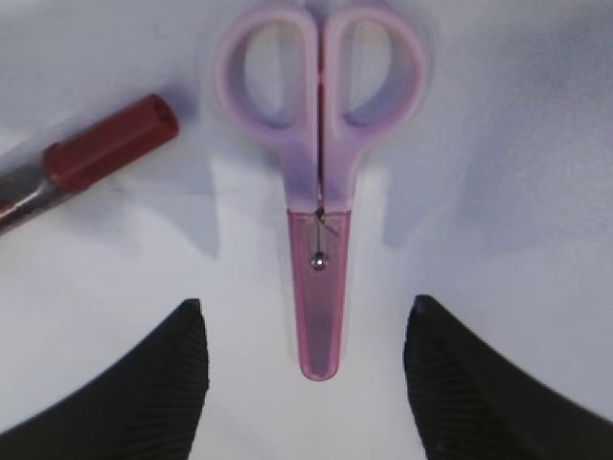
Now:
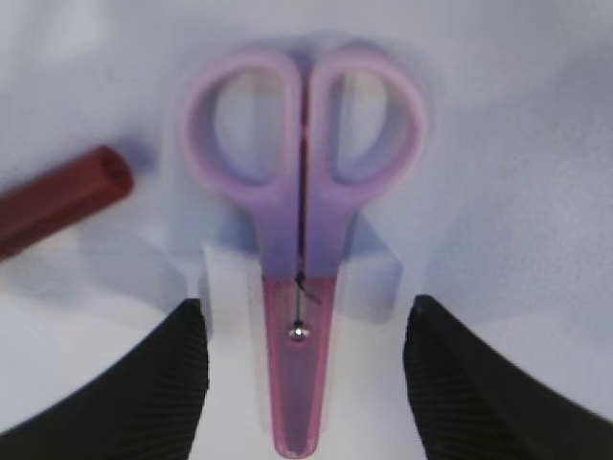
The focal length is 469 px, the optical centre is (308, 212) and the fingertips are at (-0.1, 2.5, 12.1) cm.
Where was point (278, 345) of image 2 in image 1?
[302, 274]
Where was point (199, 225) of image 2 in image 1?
[234, 165]
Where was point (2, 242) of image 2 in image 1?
[68, 177]
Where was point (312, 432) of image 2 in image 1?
[333, 356]
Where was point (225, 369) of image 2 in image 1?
[256, 297]
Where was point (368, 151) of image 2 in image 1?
[376, 96]
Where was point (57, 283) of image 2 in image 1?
[115, 216]
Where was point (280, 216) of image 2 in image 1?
[301, 155]
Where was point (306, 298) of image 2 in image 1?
[325, 230]
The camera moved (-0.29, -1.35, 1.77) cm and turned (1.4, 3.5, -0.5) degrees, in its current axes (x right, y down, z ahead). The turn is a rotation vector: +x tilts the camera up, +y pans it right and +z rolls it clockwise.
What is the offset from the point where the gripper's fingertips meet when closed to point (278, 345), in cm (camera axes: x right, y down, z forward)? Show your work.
Match in image 1: (302, 274)
Lens distortion: small
Without the rotation = (302, 274) rotated by (-1.4, -3.5, 0.5) degrees = (273, 286)
Shift in y = 286 - 345 = -59 px
Pixels from centre = 286 - 212 = 74 px
Depth = (focal length * move down - pixels from centre * move ahead) / shift = (469 * (-1.35) - 74 * 1.77) / (-59) = (-633.15 - 130.98) / (-59) = -764.13 / (-59) = 13.0 cm
Right of the camera = (x - centre x) * depth / focal length = (278 - 308) * 13.0 / 469 = -0.8 cm
Down from the camera = (y - centre y) * depth / focal length = (345 - 212) * 13.0 / 469 = 3.7 cm
From the fingertips = (right, down, depth) - fingertips = (-0.8, 3.7, 13.0) - (-0.1, 2.5, 12.1) = (-0.7, 1.2, 0.9) cm
Would the fingertips close on that exact spot? maybe
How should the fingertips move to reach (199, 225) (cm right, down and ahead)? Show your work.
Match in image 1: (234, 165)
Lens distortion: small
Without the rotation = (234, 165) rotated by (-1.4, -3.5, 0.5) degrees = (205, 175)
Shift in y = 175 - 225 = -50 px
Pixels from centre = 175 - 212 = -37 px
Depth = (focal length * move down - pixels from centre * move ahead) / shift = (469 * (-1.35) - (-37) * 1.77) / (-50) = (-633.15 - (-65.49)) / (-50) = -567.66 / (-50) = 11.4 cm
Right of the camera = (x - centre x) * depth / focal length = (199 - 308) * 11.4 / 469 = -2.6 cm
Down from the camera = (y - centre y) * depth / focal length = (225 - 212) * 11.4 / 469 = 0.3 cm
From the fingertips = (right, down, depth) - fingertips = (-2.6, 0.3, 11.4) - (-0.1, 2.5, 12.1) = (-2.5, -2.2, -0.7) cm
Would the fingertips close on that exact spot? no
